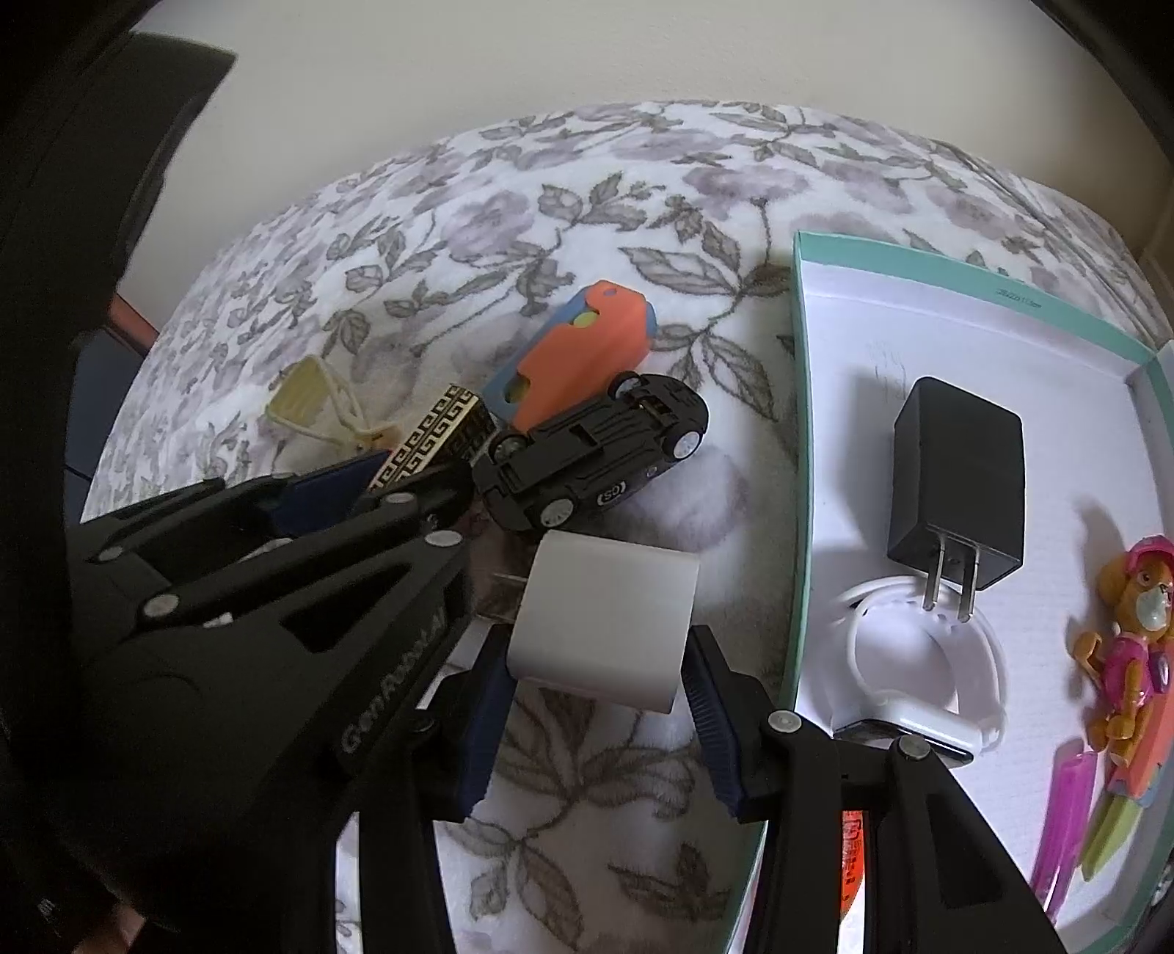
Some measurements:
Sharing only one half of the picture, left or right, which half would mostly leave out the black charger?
left
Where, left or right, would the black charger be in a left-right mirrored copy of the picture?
left
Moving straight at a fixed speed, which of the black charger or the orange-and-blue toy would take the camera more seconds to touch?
the orange-and-blue toy
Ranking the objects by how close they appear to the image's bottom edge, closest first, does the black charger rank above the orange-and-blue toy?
yes
